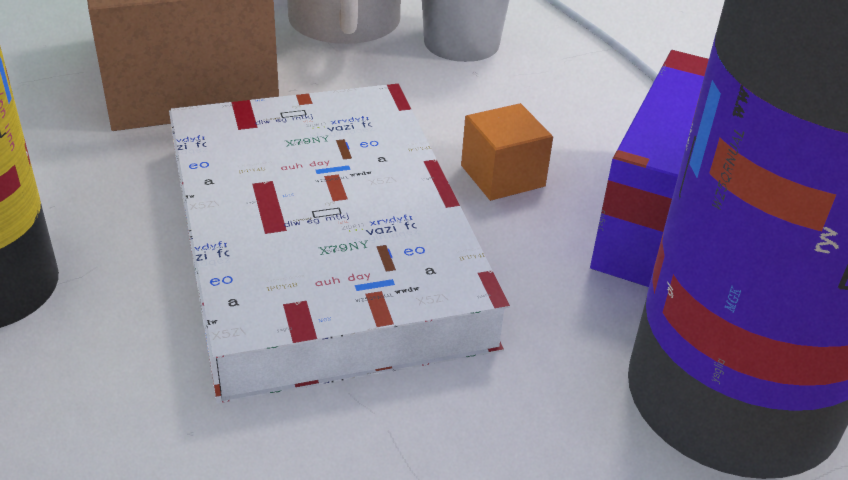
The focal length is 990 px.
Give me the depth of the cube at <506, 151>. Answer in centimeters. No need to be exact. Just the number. 48
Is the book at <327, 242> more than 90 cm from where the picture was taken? nope
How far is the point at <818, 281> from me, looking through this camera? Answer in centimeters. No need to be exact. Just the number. 31
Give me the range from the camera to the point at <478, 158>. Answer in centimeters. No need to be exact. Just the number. 50
